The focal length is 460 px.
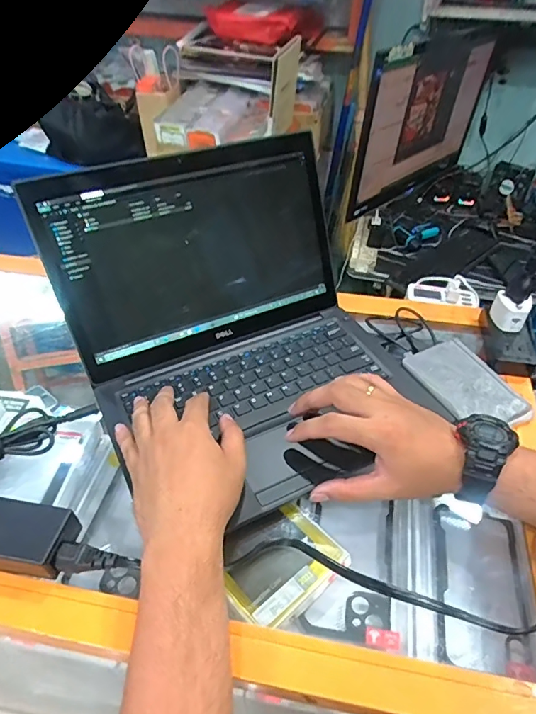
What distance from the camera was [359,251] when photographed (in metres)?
1.344

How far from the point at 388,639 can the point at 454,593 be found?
8.3 cm

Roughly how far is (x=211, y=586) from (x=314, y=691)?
0.098 metres

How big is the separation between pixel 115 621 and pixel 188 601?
0.259 feet

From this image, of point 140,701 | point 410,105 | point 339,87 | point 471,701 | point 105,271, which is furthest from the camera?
point 339,87

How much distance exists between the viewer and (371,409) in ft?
1.260

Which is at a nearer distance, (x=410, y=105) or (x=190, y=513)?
(x=190, y=513)

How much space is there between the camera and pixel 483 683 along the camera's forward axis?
0.292 metres

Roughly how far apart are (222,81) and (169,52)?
0.530ft

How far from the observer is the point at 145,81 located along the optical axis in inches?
52.85

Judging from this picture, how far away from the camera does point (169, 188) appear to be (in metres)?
0.476

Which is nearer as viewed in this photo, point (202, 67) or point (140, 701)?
point (140, 701)

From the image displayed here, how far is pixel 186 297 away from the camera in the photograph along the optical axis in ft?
1.671

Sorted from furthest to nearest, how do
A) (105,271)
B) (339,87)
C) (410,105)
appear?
(339,87) > (410,105) > (105,271)

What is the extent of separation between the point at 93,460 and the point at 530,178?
1.674m

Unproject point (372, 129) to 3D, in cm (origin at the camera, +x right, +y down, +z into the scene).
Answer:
(24.4, -52.3, 112.1)

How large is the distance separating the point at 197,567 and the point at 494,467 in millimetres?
239

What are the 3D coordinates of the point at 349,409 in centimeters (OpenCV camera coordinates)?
(7.0, 4.7, 39.1)

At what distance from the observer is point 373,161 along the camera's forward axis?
1184 mm

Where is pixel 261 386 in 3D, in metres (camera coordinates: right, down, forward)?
(-0.006, 0.033, 0.479)

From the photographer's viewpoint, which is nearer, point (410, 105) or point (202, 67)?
point (410, 105)

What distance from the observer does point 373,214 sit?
147.2 centimetres

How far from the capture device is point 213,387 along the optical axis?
479 millimetres
